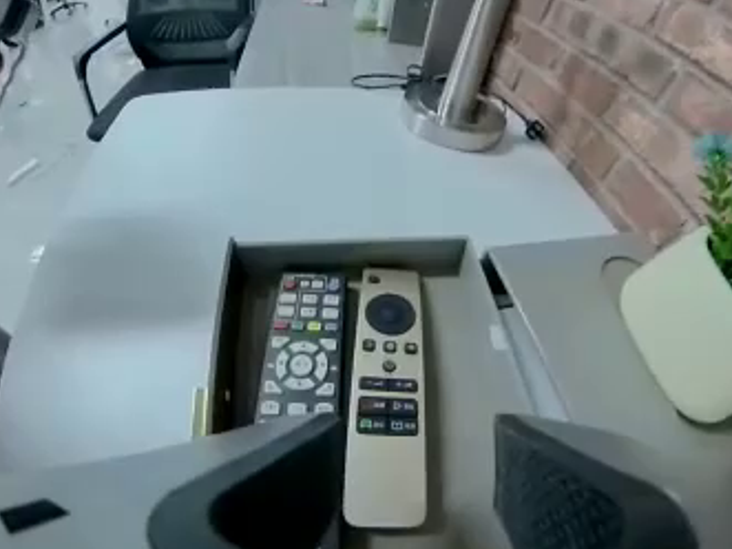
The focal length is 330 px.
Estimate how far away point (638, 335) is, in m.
0.206
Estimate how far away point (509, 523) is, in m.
0.081
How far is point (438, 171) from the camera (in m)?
0.378
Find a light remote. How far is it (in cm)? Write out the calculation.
Position in the image: (388, 404)
Edge pixels: (352, 398), (425, 398)
Span in pixels = 425 - 352 = 73 px
Actual span ≈ 4.2 cm
Depth = focal length × actual span / span in pixels = 330 × 4.2 / 73 = 19.0 cm
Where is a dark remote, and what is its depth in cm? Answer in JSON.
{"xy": [297, 350], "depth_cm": 19.1}
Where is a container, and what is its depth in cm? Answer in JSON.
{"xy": [346, 249], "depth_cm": 23.7}
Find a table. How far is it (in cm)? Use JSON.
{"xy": [142, 202], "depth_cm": 26.4}
